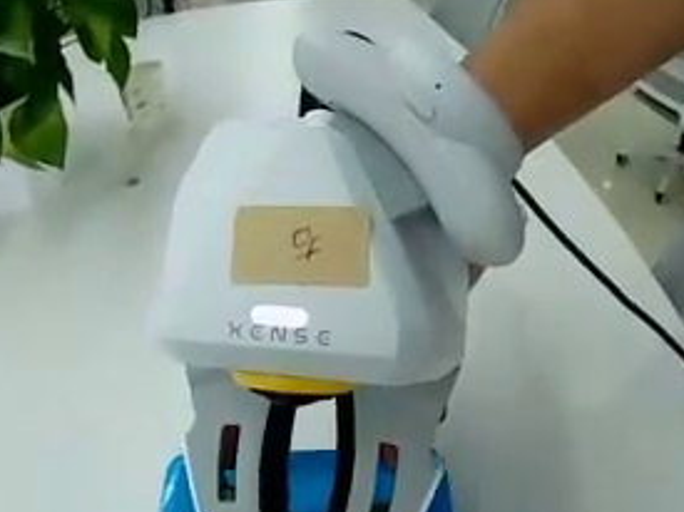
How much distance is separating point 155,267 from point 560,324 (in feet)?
1.043

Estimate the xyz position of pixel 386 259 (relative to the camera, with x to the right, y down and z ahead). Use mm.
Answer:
(8, 1, 99)

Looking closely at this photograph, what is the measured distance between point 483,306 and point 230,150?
290 mm

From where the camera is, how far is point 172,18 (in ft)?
4.627

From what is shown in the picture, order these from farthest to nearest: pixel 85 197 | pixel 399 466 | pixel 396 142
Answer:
pixel 85 197, pixel 399 466, pixel 396 142

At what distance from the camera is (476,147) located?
0.098 metres

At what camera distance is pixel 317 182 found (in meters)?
0.104

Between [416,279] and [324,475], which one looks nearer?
[416,279]

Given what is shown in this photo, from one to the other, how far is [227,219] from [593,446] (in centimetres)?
26.5

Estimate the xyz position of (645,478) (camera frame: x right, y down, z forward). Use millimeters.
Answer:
(180, 120, 247)

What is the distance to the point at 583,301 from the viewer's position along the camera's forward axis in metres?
0.367

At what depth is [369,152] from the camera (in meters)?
0.107

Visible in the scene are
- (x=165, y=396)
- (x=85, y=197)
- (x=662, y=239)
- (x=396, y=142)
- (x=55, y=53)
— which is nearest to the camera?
(x=396, y=142)

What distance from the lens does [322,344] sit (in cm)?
9.5

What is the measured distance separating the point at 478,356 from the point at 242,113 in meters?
0.489

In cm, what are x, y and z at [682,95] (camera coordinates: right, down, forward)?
(132.7, -66.6, 166.1)

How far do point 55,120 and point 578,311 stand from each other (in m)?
0.463

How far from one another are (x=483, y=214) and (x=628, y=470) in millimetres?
243

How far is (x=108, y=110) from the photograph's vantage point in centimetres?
75.0

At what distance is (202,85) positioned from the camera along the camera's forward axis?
31.48 inches

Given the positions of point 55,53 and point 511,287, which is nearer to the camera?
point 511,287

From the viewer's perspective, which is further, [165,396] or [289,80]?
[289,80]

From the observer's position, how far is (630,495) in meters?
0.239
